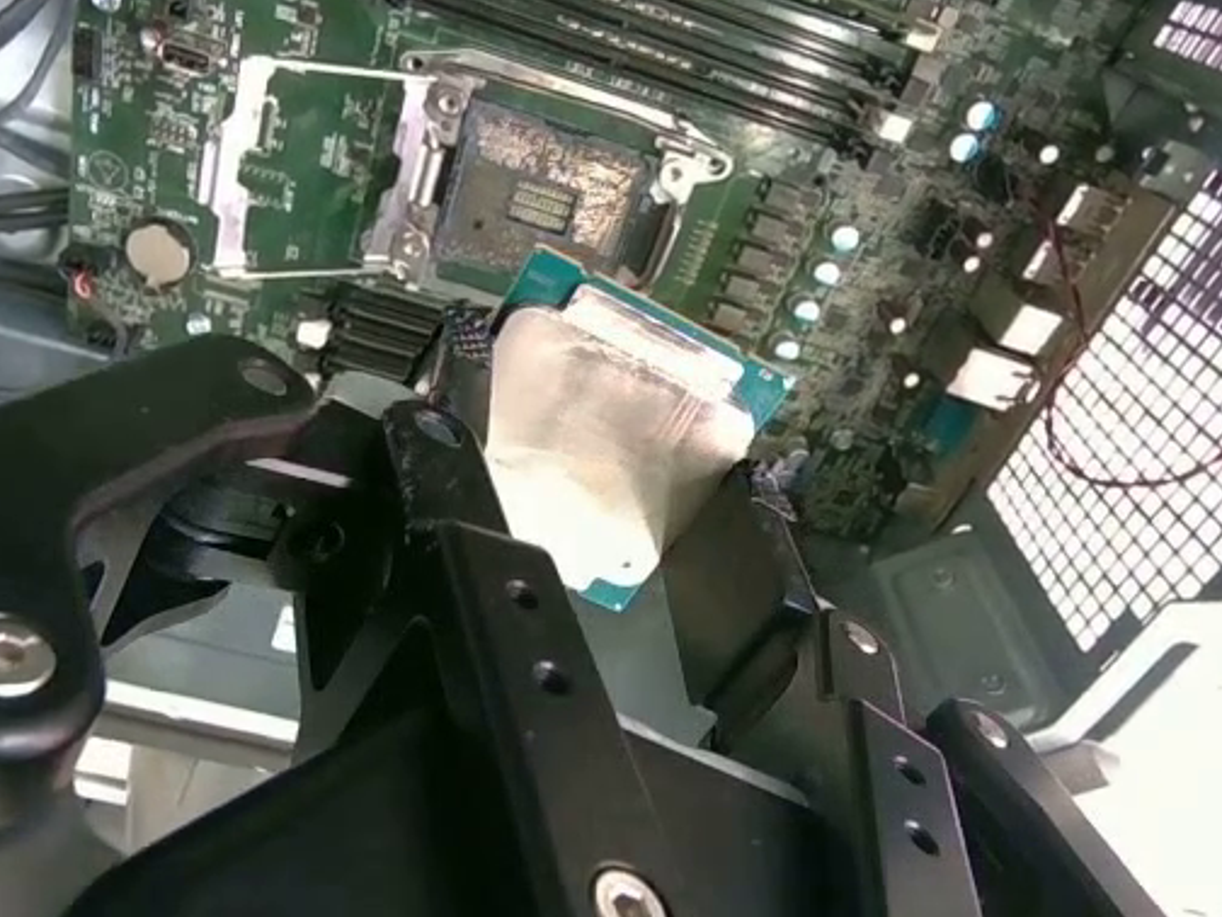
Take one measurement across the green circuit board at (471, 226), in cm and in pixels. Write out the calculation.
Real size ≈ 30.2 cm
Edge pixels: (73, 226), (1036, 226)
Size in pixels = 1036 - 73 = 963 px
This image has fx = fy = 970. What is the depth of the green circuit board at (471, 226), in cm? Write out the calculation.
Distance = focal length * real size / size in pixels = 970 * 30.2 / 963 = 30.4 cm
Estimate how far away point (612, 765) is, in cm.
7.2
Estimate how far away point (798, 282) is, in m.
0.312
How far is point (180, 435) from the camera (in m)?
0.089
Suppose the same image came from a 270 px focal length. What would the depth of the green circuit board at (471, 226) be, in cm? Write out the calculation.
Distance = focal length * real size / size in pixels = 270 * 30.2 / 963 = 8.5 cm
